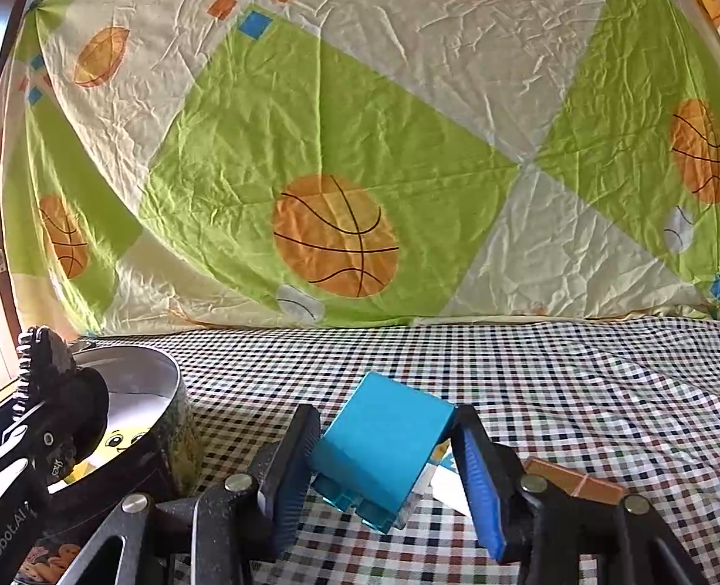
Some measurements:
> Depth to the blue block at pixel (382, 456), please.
3.7 inches
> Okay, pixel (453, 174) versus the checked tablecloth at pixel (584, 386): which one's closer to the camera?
the checked tablecloth at pixel (584, 386)
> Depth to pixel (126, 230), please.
19.3 inches
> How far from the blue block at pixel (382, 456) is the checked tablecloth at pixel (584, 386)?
11.4 inches
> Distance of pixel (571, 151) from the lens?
14.4 inches
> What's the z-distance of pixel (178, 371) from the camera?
10.1 inches
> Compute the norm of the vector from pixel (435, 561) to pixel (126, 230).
23.4 inches
